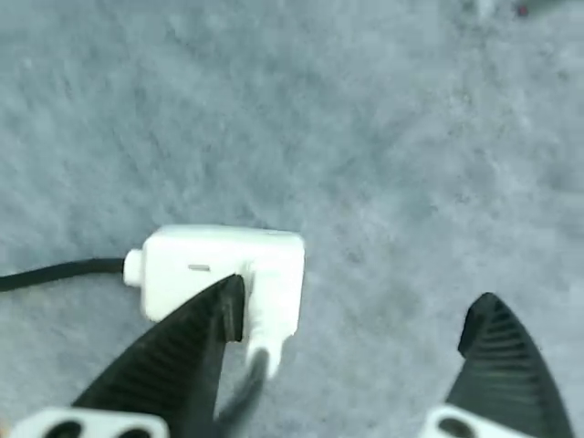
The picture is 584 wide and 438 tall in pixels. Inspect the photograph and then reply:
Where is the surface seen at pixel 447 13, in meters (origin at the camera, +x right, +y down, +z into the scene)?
(0.054, -0.067, 0.138)

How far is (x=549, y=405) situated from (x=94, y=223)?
156mm

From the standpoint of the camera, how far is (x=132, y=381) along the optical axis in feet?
0.275

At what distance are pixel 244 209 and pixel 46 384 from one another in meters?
0.121

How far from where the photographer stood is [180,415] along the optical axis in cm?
7.8

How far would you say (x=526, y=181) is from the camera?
0.147 m

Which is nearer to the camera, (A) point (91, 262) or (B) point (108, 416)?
(B) point (108, 416)

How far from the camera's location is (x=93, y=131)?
0.517 ft

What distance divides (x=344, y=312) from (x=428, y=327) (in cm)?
3.3

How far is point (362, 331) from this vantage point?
164 millimetres

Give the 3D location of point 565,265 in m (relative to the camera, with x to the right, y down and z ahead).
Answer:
(0.101, 0.018, 0.150)

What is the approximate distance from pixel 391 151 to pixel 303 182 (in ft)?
0.110

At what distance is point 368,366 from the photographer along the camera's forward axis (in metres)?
0.166

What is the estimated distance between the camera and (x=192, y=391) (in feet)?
0.277

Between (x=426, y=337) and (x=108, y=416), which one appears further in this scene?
(x=426, y=337)

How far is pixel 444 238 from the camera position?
6.05 inches

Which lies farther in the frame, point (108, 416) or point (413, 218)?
point (413, 218)

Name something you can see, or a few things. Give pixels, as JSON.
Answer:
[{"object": "white plug", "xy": [224, 275]}]
